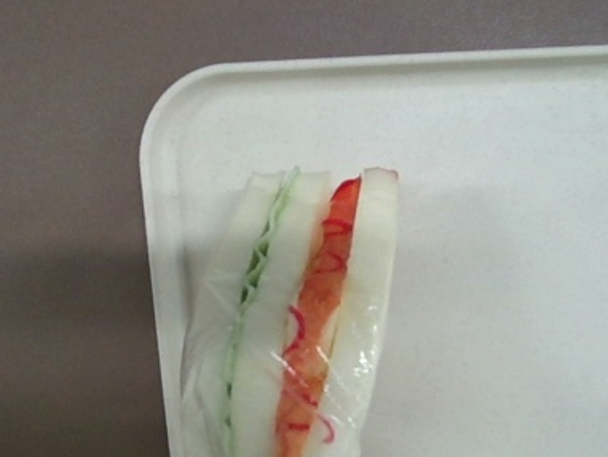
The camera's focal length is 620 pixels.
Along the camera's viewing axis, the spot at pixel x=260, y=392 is 137 mm out.
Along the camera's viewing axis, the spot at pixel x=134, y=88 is 253 mm out.
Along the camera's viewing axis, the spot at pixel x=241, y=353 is 143 mm out.
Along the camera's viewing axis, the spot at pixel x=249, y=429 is 134 mm out.
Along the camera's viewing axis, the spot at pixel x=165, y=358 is 257 mm out.
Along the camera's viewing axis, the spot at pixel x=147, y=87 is 253 mm out.
